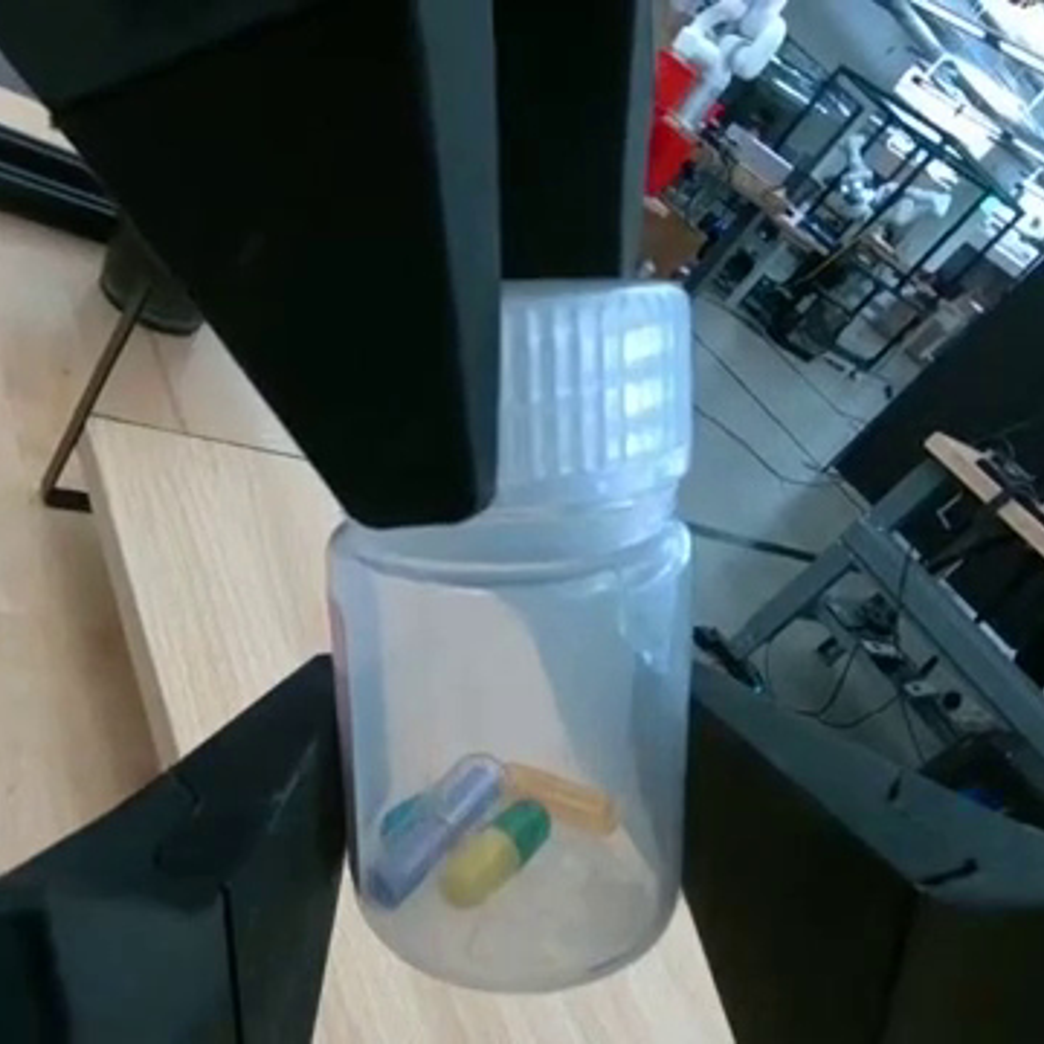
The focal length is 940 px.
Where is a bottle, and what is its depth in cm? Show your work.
Pixel: (506, 613)
Endpoints: (510, 285), (510, 990)
Span in the image = 990 - 285 = 705 px
Physical span: about 6.4 cm
Distance from the camera = focal length * physical span / span in the image = 940 * 6.4 / 705 = 8.5 cm
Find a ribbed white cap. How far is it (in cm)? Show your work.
Pixel: (595, 334)
Endpoints: (590, 500), (598, 282)
Span in the image = sqrt((598 - 590)^2 + (500 - 282)^2) = 218 px
Physical span: about 1.7 cm
Distance from the camera = focal length * physical span / span in the image = 940 * 1.7 / 218 = 7.3 cm
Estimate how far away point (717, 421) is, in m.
4.322
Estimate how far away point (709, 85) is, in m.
2.913
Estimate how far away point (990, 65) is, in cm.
454.7
